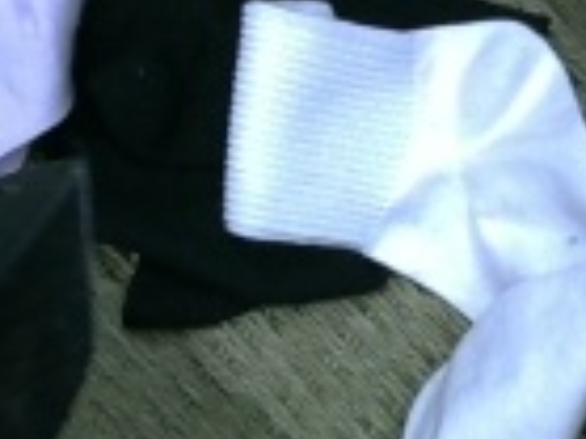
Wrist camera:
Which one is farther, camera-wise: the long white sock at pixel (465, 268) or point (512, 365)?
long white sock at pixel (465, 268)
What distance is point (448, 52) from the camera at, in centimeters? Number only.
29
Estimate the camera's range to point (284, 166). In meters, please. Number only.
0.28
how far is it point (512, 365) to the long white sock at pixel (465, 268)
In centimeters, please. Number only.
5
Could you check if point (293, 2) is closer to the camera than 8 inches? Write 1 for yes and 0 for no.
0
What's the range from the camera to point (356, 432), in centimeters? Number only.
31
